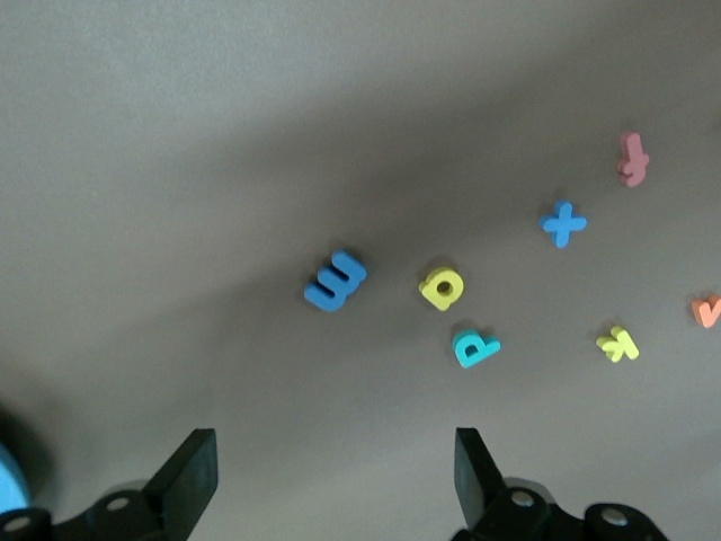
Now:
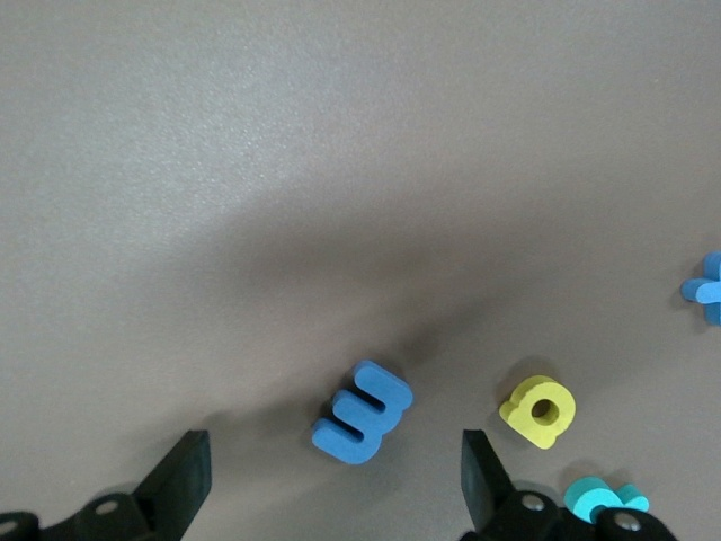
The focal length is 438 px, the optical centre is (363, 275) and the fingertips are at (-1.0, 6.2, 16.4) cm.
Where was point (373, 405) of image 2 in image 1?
[342, 277]
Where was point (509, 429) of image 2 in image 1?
[423, 298]
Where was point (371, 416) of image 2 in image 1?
[340, 283]
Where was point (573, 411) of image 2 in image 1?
[462, 289]
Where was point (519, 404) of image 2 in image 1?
[430, 282]
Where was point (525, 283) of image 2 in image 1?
[441, 206]
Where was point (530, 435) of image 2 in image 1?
[435, 302]
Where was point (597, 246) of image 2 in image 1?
[489, 187]
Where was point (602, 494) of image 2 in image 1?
[474, 338]
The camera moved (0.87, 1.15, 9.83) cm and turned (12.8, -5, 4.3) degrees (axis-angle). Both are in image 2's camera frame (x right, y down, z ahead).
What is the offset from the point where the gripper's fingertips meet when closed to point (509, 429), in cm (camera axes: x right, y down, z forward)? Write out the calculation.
In image 1: (423, 298)
Lens distortion: small
With the camera's turn undone = (423, 298) rotated by (-12.8, 5, -4.3) degrees = (471, 394)
Parallax in x = 471 - 509 = -38 px
Pixels from centre = 471 - 363 = 108 px
Depth = (focal length · move right - pixels from centre · move ahead) / parallax = (438 · 0.87 - 108 · 9.83) / (-38) = (381.06 - 1061.64) / (-38) = -680.58 / (-38) = 17.9 cm
Right of the camera = (x - centre x) · depth / focal length = (509 - 363) · 17.9 / 438 = 6.0 cm
Down from the camera = (y - centre y) · depth / focal length = (429 - 275) · 17.9 / 438 = 6.3 cm
From the fingertips = (right, down, depth) - fingertips = (6.0, 6.3, 17.9) - (-1.0, 6.2, 16.4) = (7.0, 0.1, 1.5) cm
Would the fingertips close on that exact spot? no
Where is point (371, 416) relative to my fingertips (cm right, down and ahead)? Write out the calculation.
In image 1: (340, 283)
Lens distortion: small
With the camera's turn undone = (340, 283) rotated by (-12.8, 5, -4.3) degrees = (383, 383)
Parallax in y = 383 - 416 = -33 px
Pixels from centre = 383 - 275 = 108 px
Depth = (focal length · move down - pixels from centre · move ahead) / parallax = (438 · 1.15 - 108 · 9.83) / (-33) = (503.7 - 1061.64) / (-33) = -557.94 / (-33) = 16.9 cm
Right of the camera = (x - centre x) · depth / focal length = (371 - 363) · 16.9 / 438 = 0.3 cm
Down from the camera = (y - centre y) · depth / focal length = (416 - 275) · 16.9 / 438 = 5.4 cm
From the fingertips = (right, down, depth) - fingertips = (0.3, 5.4, 16.9) - (-1.0, 6.2, 16.4) = (1.3, -0.8, 0.5) cm
Would the fingertips close on that exact spot? yes
